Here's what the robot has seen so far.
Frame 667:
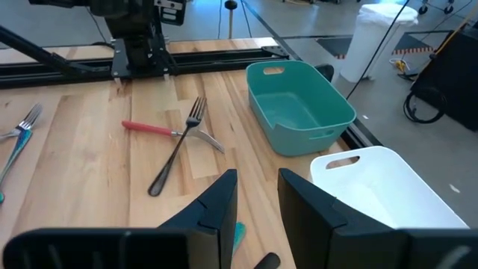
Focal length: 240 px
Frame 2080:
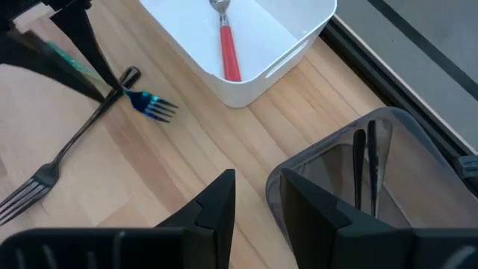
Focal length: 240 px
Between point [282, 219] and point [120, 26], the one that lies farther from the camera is point [120, 26].
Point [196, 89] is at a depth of 0.9 ft.
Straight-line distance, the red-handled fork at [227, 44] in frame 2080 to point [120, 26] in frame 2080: 0.5 ft.
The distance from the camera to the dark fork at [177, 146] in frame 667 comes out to 1.3 ft.
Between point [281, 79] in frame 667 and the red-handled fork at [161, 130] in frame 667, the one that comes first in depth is the red-handled fork at [161, 130] in frame 667.
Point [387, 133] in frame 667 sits 5.7 ft from the camera.
